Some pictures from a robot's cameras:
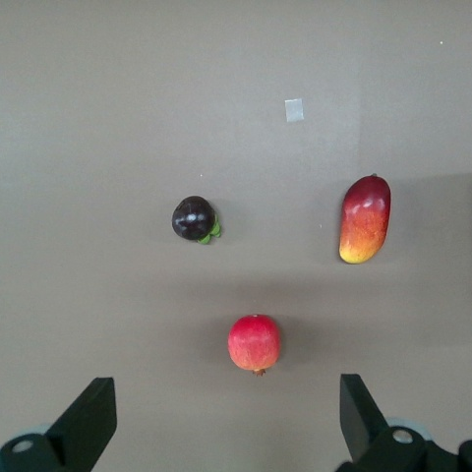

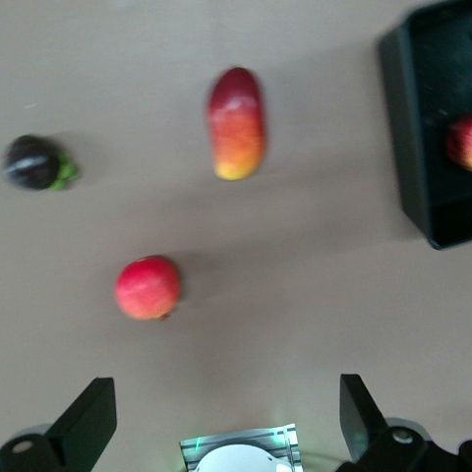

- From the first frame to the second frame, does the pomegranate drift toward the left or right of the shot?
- Left
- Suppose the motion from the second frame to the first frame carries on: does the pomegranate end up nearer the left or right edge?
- Right
